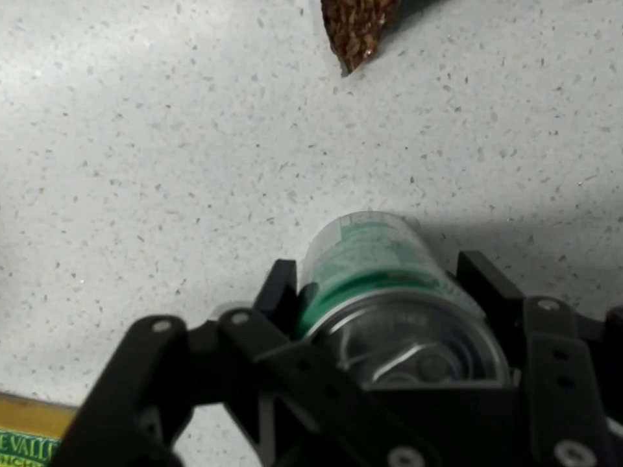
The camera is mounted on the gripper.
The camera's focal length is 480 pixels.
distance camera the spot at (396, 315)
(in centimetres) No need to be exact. 12cm.
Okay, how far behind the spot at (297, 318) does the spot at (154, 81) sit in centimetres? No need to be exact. 7cm.
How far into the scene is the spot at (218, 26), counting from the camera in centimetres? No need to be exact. 19cm.
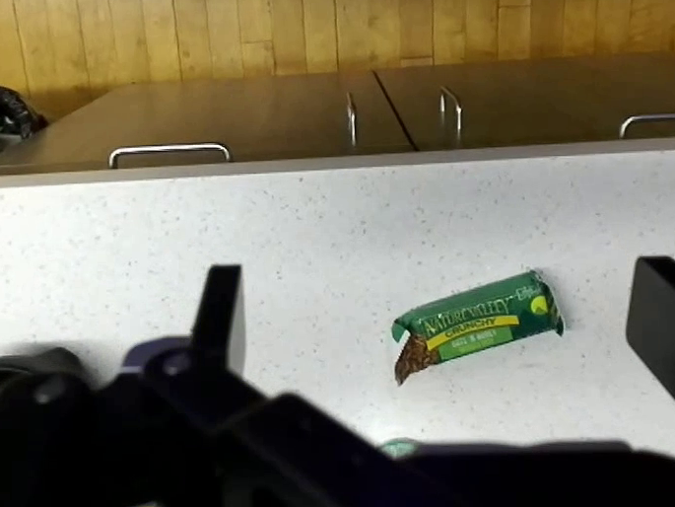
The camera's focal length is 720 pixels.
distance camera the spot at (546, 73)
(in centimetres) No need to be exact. 107cm.
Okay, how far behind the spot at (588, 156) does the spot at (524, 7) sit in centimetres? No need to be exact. 82cm.
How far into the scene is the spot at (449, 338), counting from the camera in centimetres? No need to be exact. 52cm.
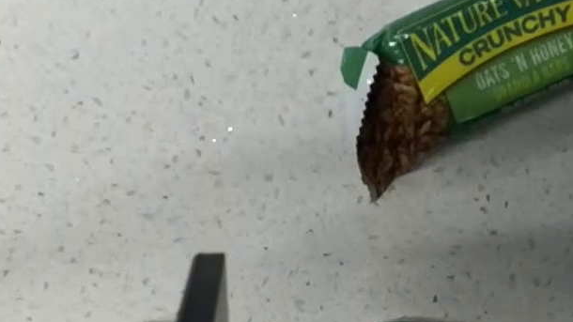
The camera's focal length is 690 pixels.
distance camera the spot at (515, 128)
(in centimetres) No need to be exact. 25cm.
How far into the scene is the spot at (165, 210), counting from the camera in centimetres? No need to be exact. 26cm.
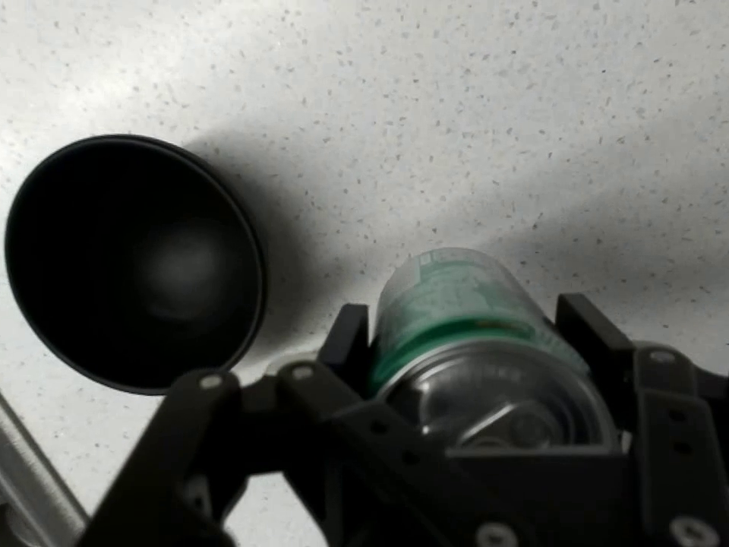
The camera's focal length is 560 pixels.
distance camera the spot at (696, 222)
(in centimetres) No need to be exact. 28cm.
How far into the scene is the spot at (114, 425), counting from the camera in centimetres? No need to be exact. 34cm.
